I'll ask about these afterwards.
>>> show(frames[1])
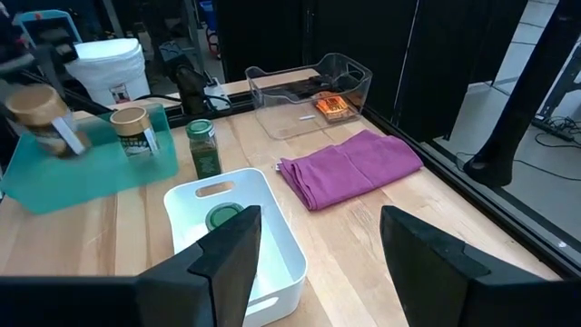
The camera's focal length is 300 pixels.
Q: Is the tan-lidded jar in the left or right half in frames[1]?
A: left
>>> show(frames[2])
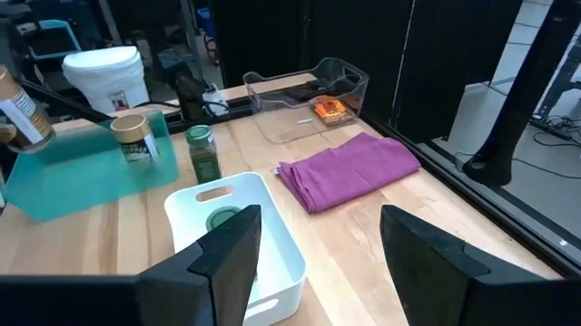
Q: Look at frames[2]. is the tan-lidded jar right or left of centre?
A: left
